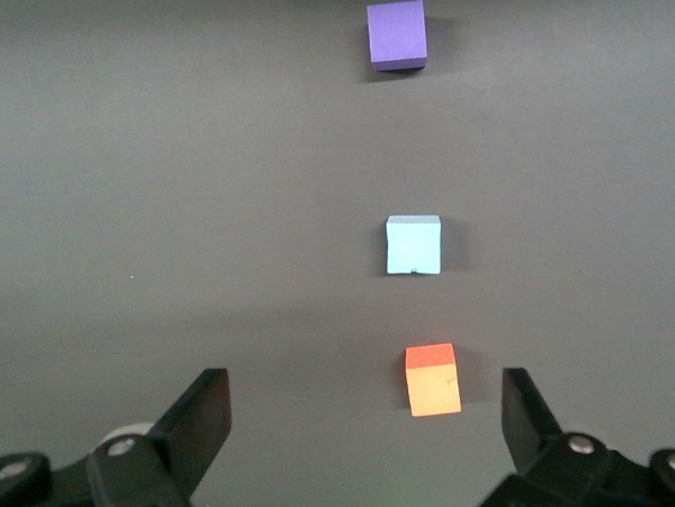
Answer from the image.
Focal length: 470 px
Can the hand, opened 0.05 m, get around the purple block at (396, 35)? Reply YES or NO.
NO

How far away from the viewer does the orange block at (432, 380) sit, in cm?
55.1 cm

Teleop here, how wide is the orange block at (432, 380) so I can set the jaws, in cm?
6.1 cm

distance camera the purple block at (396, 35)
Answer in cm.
50.2 cm

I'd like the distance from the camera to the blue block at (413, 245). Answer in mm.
533 mm

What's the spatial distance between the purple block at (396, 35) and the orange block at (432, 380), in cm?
39.5 cm

